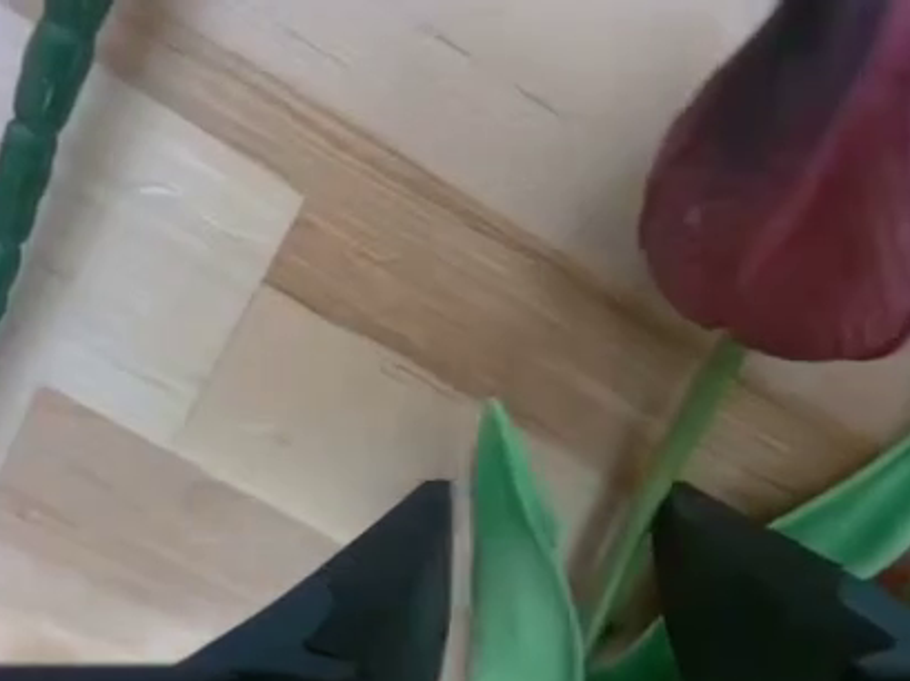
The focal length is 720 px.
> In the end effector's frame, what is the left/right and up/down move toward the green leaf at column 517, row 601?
8 mm to the left, 11 mm down
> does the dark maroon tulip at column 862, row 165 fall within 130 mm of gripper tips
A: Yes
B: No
A
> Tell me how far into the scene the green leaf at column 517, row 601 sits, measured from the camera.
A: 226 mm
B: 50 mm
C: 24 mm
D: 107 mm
D
